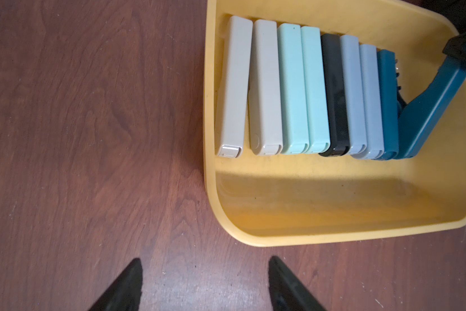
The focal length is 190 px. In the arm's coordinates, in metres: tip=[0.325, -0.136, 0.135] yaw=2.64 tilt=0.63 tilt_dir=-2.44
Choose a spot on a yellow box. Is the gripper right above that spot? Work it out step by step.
Yellow box: at (281, 200)
Where the gripper would land: (181, 213)
Offset right in the picture ≈ 0.126 m
Offset up in the picture ≈ 0.009 m
Picture right, in the arm's axes = (cos(yaw), sin(yaw)) = (cos(2.64), sin(2.64)) = (-0.877, 0.481)
Picture up, in the arm's axes = (-sin(yaw), cos(yaw)) = (-0.481, -0.877)
Move = offset right * picture right + offset up * picture up = 0.126 * (-0.877, 0.481) + 0.009 * (-0.481, -0.877) = (-0.115, 0.053) m
Goal = tip + move = (0.325, -0.136) + (-0.115, 0.053) = (0.210, -0.083) m
Distance to move = sqrt((-0.115)^2 + 0.053^2) = 0.127 m
Lined up (within 0.02 m)? 0.127 >= 0.02, so no
